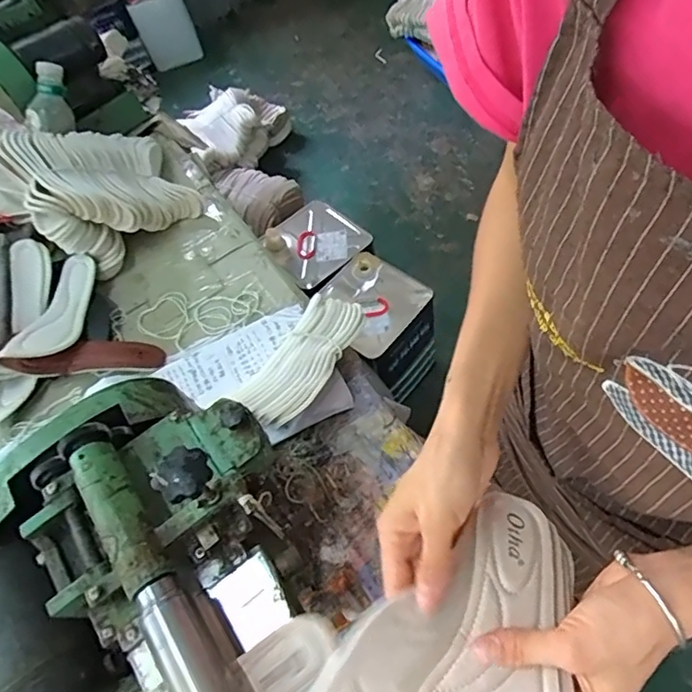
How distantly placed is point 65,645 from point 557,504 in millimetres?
439

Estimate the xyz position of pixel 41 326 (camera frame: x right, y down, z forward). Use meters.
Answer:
(-0.458, -0.032, 0.853)

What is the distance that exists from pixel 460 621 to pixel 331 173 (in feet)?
6.195

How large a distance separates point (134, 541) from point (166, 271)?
0.622m

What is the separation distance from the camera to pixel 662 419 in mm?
267

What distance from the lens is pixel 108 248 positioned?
934mm

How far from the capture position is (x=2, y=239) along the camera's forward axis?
0.957 metres

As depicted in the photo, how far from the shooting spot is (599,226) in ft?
0.674

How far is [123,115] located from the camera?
3.874ft

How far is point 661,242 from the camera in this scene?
0.185 metres

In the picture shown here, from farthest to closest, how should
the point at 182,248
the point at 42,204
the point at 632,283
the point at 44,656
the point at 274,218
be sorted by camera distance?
the point at 274,218 → the point at 182,248 → the point at 42,204 → the point at 44,656 → the point at 632,283

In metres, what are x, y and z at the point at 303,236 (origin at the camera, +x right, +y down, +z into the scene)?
(-0.106, -0.293, 1.412)

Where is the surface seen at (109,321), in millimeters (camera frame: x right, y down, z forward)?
(-375, -42, 890)

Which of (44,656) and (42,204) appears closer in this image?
(44,656)

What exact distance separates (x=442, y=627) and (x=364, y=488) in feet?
1.116

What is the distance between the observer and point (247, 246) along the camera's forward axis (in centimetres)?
94.6

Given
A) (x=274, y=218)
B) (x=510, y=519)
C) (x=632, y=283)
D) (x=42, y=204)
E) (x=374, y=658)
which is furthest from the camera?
(x=274, y=218)

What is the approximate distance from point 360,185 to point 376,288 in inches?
33.01

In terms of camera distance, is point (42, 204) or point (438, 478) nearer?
point (438, 478)

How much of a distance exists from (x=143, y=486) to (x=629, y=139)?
1.595 ft

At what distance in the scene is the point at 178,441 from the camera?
1.674ft

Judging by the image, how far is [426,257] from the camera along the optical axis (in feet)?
5.623

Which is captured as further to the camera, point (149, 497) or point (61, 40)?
point (61, 40)
